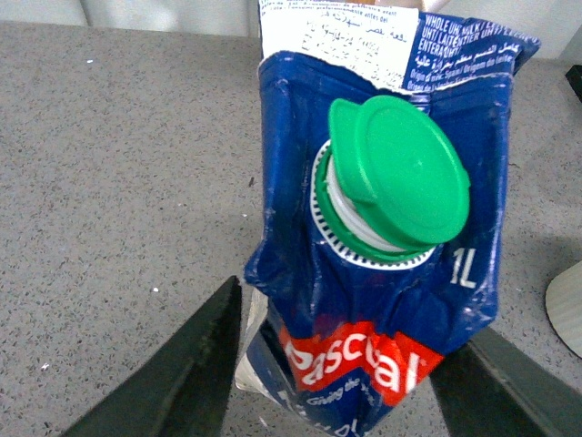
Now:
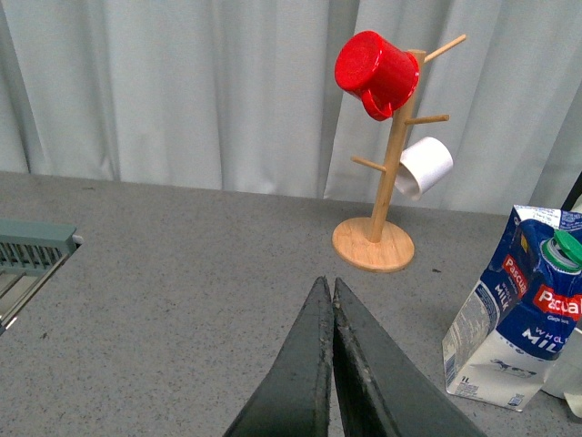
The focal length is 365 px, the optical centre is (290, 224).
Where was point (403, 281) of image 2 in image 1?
hidden
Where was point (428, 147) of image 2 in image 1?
out of view
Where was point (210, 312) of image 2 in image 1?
[42, 268]
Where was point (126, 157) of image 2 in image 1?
out of view
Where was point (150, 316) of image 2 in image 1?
out of view
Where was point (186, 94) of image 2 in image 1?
out of view
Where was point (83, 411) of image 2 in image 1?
out of view
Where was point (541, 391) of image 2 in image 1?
out of view
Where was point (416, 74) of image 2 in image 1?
out of view
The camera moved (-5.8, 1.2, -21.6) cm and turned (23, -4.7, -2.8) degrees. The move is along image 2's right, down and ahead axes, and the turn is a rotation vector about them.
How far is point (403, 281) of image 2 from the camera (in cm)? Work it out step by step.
Match in image 1: hidden, so can't triangulate
Estimated depth ≈ 52.4 cm
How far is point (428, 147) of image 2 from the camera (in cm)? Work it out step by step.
Match in image 1: out of view, so can't triangulate
Estimated depth ≈ 50.4 cm
